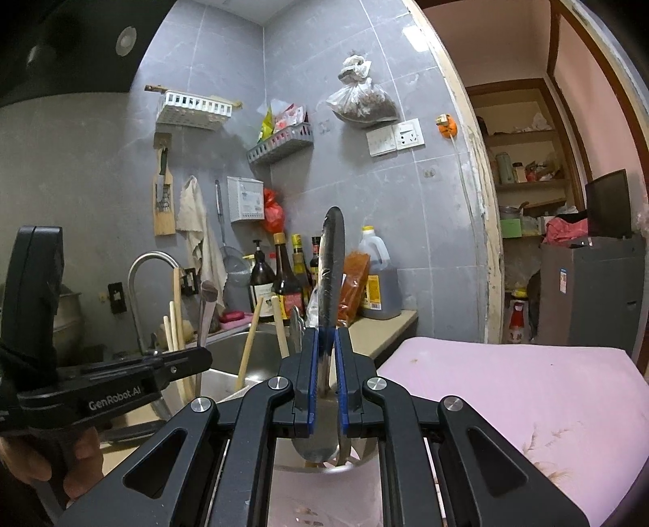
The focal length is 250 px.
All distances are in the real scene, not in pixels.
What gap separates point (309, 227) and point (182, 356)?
29.81 inches

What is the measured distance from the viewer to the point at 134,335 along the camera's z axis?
0.54 meters

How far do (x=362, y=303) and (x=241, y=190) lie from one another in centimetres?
52.8

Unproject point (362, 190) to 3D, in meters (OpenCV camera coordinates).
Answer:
(0.123, -0.244, 0.723)

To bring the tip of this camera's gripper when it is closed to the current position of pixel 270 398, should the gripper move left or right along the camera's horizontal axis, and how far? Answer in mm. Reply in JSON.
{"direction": "left", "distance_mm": 17}

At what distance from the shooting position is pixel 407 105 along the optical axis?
0.58 metres

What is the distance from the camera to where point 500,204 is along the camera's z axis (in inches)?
55.95

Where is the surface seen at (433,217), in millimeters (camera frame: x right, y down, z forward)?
(295, -142, 606)

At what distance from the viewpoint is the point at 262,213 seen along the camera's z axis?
838 mm

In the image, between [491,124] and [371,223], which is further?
[491,124]

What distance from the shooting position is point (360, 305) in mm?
679

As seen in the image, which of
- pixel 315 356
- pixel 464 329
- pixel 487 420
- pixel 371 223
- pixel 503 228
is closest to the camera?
pixel 315 356

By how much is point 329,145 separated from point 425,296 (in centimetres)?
57.1

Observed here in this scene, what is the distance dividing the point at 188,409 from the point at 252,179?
857 mm

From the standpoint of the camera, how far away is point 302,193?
87.0cm

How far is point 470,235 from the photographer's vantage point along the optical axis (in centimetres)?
55.2

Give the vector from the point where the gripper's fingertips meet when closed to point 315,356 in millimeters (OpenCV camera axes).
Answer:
(-4, -2, -33)

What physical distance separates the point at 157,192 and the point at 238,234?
1.065ft

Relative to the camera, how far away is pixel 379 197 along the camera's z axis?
27.29 inches

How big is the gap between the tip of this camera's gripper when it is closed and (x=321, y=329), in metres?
0.02

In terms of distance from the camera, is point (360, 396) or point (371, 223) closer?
point (360, 396)

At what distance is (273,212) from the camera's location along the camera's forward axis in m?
0.86

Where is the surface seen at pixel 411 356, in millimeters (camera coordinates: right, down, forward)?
(154, 148, 392)

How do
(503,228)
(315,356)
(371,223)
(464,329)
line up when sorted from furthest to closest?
(503,228) > (371,223) > (464,329) > (315,356)

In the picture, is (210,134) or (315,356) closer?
(315,356)

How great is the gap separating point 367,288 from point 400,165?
35.9 cm

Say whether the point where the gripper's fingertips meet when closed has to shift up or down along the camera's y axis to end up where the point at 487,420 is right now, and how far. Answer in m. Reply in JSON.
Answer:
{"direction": "down", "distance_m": 0.132}
